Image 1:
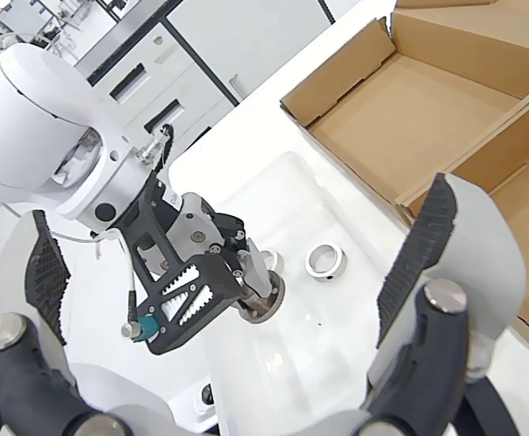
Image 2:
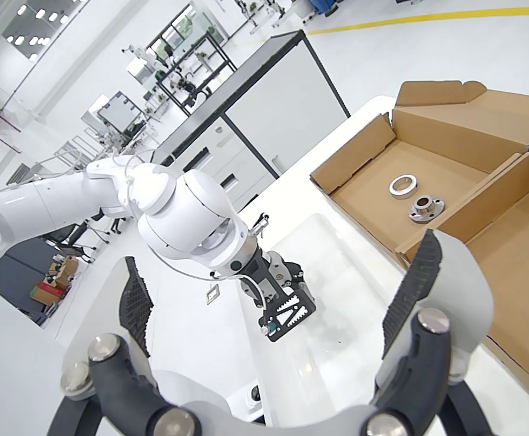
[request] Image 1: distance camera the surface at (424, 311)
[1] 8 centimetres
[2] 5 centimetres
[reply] [1]
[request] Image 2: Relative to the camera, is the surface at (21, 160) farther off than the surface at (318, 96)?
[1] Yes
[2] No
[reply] [1]
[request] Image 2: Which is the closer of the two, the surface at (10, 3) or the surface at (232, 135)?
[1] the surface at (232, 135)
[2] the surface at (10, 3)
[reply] [1]
